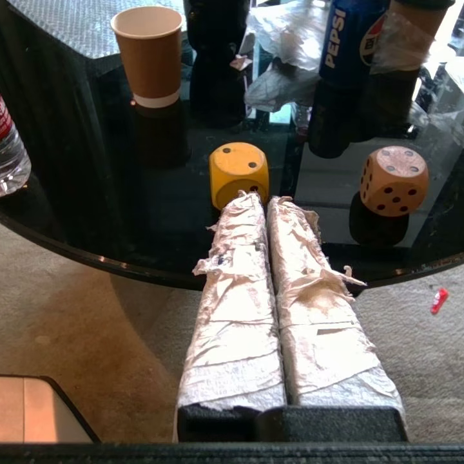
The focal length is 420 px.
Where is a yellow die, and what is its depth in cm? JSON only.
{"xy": [238, 172], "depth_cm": 36.0}
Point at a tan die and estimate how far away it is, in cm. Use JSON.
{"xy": [393, 180], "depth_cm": 36.4}
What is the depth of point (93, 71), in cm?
55.7
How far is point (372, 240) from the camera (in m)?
0.381
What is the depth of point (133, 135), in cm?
47.6
